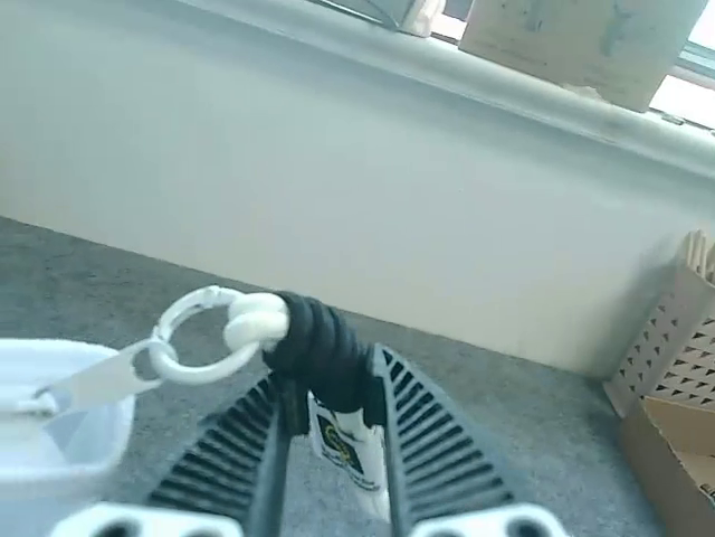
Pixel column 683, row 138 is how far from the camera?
41.6cm
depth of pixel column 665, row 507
39.0cm
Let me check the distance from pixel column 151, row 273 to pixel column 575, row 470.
41.1cm
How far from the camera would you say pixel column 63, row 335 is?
37.7cm
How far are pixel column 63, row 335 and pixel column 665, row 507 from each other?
47.8cm
